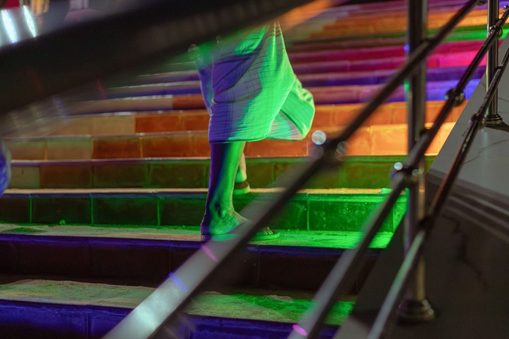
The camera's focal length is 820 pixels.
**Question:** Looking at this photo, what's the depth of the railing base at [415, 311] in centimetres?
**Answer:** 200

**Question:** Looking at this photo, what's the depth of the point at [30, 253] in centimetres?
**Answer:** 294

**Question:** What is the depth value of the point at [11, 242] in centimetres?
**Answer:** 294

